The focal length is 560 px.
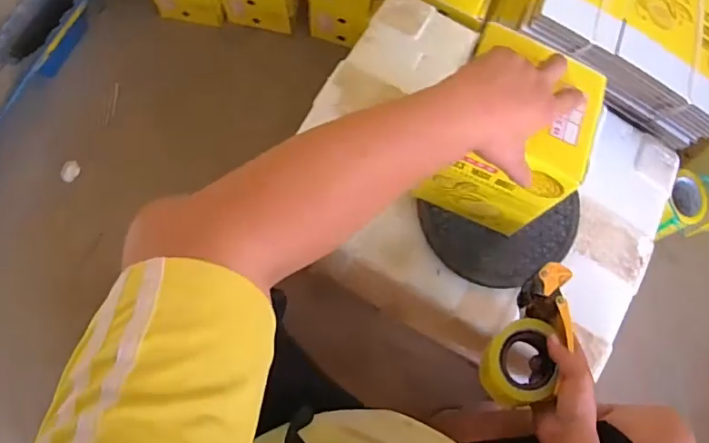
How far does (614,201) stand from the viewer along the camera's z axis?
78.7 cm

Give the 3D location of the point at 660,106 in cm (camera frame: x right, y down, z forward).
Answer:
(50.5, -17.3, 79.4)

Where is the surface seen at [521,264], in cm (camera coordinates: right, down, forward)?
(23.4, 6.1, 75.3)

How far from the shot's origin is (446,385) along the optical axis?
943 millimetres

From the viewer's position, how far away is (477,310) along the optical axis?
0.742 m

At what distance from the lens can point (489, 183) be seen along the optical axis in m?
0.631

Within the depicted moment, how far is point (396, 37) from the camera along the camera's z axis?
2.743 feet

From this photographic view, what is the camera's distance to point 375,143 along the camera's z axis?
0.391m

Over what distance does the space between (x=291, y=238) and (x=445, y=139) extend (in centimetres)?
15.5

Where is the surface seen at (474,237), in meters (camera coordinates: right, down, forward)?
(0.165, 0.023, 0.752)

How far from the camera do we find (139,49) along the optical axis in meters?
1.104

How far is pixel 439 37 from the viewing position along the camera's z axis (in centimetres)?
85.5

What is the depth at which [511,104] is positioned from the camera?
46.9 centimetres

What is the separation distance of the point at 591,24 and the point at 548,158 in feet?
1.117
